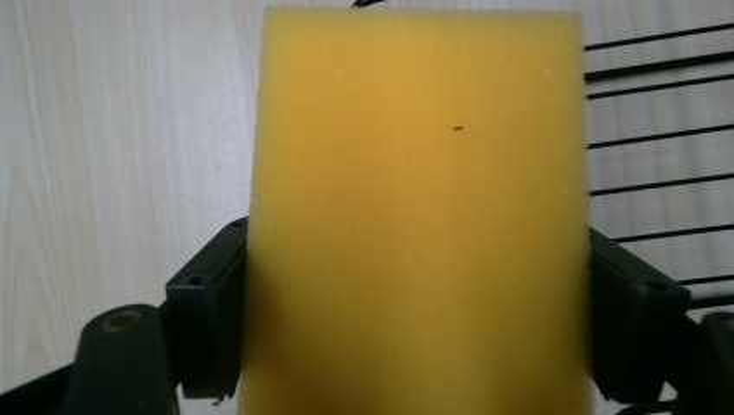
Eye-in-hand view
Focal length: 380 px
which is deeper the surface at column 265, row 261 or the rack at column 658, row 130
The rack at column 658, row 130 is further away.

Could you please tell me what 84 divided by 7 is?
12

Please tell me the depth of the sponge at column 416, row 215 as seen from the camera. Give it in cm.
Close to 7.7 centimetres.

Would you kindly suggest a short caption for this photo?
Yellow sponge between black gripper fingers

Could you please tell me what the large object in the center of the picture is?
A yellow sponge

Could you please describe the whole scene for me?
A yellow sponge fills the middle of the view, with black gripper fingers on either side of it. Behind it is a pale surface with a wood grain, and black wire bars run across the right side.

